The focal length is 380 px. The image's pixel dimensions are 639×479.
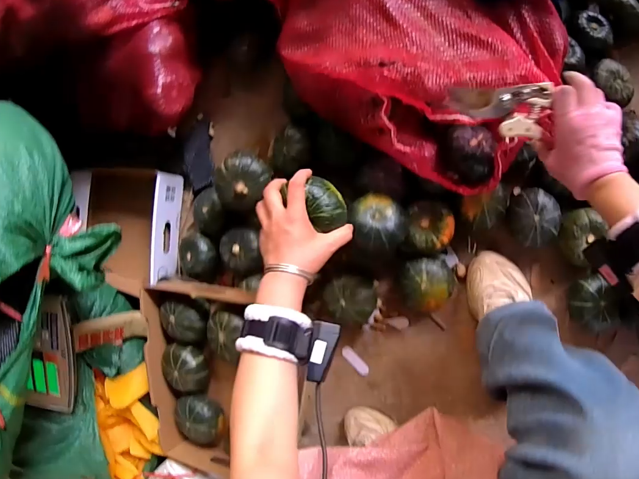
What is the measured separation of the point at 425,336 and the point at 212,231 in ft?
1.44

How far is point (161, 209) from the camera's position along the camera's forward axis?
2.348ft

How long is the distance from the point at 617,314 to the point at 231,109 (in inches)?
33.40

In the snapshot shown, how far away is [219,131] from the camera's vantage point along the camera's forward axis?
2.466ft

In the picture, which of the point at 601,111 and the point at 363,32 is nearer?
the point at 601,111

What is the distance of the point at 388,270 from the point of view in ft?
2.08

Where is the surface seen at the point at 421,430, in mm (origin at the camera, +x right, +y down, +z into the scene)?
(160, 323, 553)

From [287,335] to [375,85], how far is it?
332 mm

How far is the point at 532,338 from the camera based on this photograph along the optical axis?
1.115 ft

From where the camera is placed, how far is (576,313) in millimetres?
513

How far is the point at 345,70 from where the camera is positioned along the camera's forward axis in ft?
1.55

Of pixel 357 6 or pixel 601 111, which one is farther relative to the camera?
pixel 357 6

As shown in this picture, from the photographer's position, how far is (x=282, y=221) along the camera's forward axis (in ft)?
1.45

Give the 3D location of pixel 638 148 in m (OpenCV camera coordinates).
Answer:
(0.496, -0.149, 0.416)

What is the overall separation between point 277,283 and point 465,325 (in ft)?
1.19

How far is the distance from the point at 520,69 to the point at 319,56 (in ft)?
0.96

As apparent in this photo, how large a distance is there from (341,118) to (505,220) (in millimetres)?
313

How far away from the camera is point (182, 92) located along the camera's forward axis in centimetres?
61.3

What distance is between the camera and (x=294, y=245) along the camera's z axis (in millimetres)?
432

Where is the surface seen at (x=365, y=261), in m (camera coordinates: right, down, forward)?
(0.078, 0.037, 0.629)
